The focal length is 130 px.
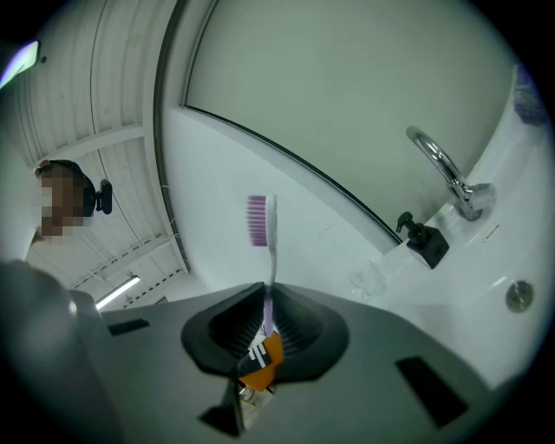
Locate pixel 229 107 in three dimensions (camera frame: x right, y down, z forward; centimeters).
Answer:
(-26.6, -67.7, 62.2)

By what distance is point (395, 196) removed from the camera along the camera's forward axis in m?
0.383

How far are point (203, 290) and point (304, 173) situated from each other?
12.764 ft

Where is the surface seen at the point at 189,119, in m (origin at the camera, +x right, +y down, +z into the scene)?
(-0.519, -0.626, 0.605)

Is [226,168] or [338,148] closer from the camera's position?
[338,148]

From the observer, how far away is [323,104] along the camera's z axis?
389mm

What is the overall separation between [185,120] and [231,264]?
115.1 centimetres

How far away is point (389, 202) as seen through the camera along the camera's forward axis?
15.86 inches

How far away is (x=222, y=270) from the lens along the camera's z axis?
1.299m

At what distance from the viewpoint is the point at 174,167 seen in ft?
3.329

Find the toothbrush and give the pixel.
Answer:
[271,252]

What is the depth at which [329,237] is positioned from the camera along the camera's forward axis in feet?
1.384

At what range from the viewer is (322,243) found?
17.70 inches

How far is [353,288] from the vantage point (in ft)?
1.188

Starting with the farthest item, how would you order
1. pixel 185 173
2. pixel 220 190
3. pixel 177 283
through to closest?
1. pixel 177 283
2. pixel 185 173
3. pixel 220 190

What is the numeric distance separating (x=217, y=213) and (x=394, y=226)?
95.3 centimetres

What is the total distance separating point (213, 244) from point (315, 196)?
1.020 meters

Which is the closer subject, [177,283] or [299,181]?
[299,181]
